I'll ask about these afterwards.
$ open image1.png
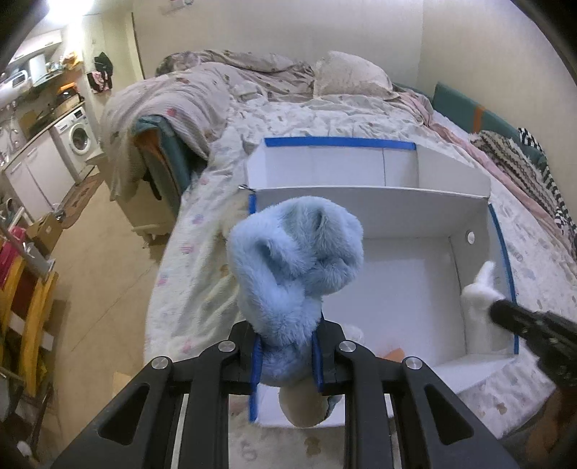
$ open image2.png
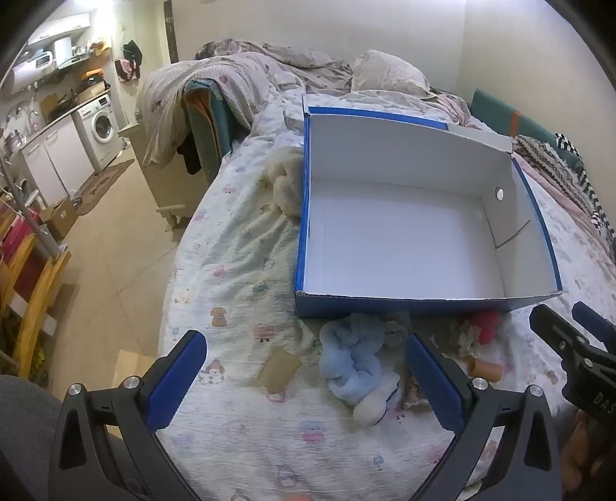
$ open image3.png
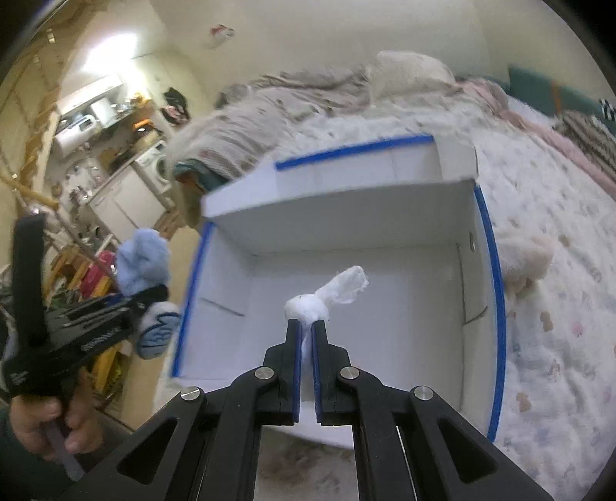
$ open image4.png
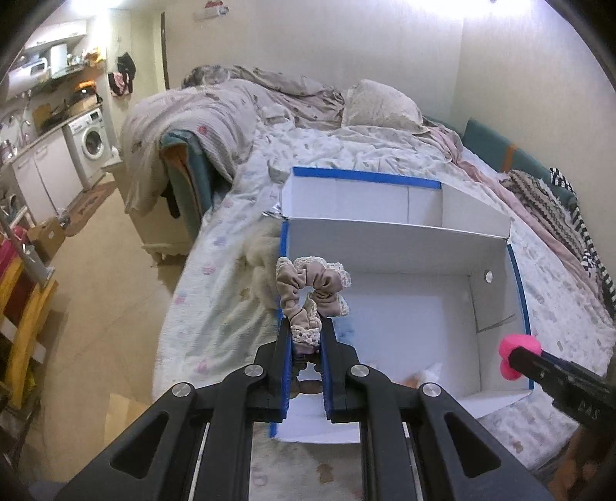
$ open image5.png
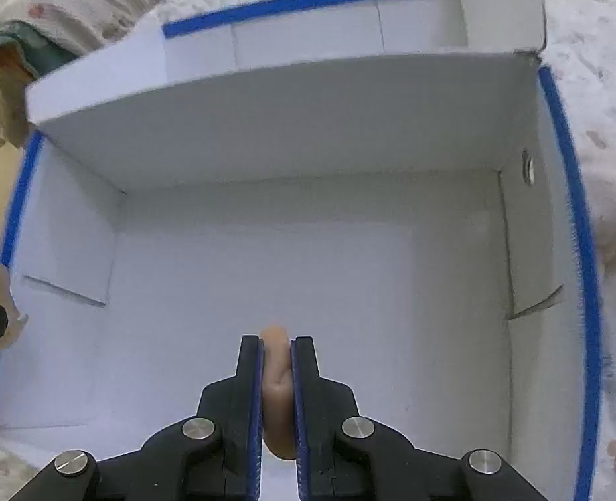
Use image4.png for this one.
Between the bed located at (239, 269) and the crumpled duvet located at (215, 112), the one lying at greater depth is the crumpled duvet.
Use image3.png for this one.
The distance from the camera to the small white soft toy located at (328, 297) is fourteen centimetres.
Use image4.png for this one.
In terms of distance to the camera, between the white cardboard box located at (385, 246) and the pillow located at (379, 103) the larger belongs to the pillow.
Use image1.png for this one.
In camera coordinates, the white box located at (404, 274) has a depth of thirty-one centimetres.
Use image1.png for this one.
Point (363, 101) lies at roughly eighty-one centimetres from the camera.
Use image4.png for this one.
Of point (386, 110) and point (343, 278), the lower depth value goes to point (343, 278).
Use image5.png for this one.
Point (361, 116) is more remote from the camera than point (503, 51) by six centimetres.
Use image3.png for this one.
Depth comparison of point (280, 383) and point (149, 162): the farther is point (149, 162).
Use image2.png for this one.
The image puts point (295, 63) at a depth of one hundred ten centimetres.
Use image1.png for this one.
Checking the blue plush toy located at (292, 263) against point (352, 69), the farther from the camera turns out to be point (352, 69).
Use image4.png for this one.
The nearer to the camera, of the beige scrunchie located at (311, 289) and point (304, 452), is the beige scrunchie located at (311, 289).
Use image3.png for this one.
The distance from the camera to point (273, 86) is one hundred eighteen centimetres.
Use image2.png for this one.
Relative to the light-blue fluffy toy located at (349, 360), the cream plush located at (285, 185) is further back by thirteen centimetres.
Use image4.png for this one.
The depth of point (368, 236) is twenty-eight centimetres.
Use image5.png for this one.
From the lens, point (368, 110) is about twenty-three centimetres away.
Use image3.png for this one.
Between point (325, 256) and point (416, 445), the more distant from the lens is point (325, 256).
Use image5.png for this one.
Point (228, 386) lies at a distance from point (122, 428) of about twenty-five centimetres.
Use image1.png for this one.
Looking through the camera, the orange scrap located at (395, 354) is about twenty-five centimetres away.
